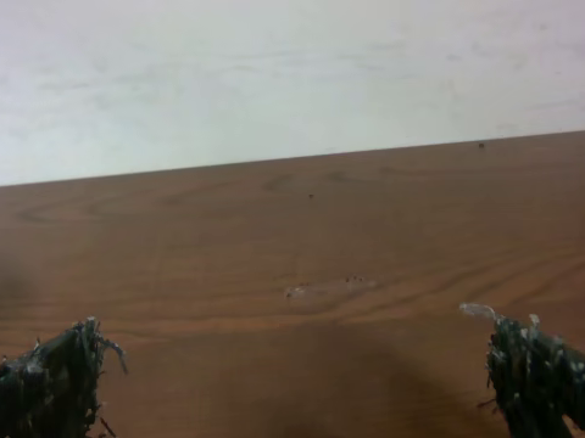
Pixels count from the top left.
From the viewpoint of this photo, the spot at 239,309 is 34.0 centimeters away.
Along the camera's viewing axis, the spot at 508,23 is 52.2 centimeters out.
From the lens, the spot at 154,394 is about 27.5 centimeters away.
A straight line from the spot at 564,78 to the spot at 154,394 would be 65.3 centimeters long.
The depth offset of the spot at 104,184 relative to the spot at 53,280 is 18.5 centimeters.
The straight-line distance between the spot at 580,405 and the spot at 239,309 is 29.2 centimeters.
